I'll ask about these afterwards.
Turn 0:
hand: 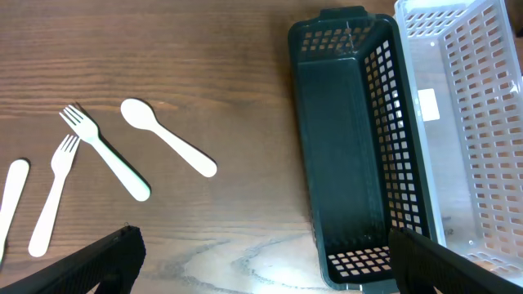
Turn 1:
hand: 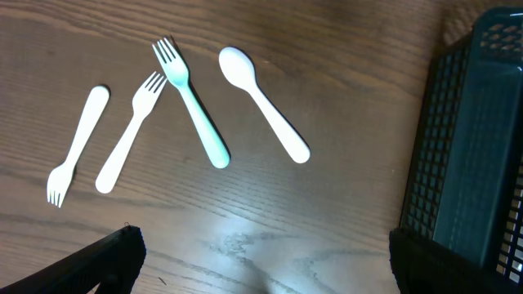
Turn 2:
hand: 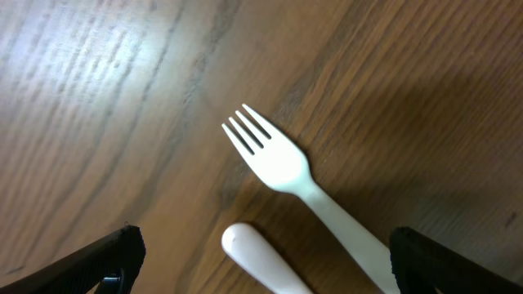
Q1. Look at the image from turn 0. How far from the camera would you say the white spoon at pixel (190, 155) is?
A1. 35.9 centimeters

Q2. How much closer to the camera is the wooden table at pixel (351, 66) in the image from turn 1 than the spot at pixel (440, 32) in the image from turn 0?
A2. 7.9 centimeters

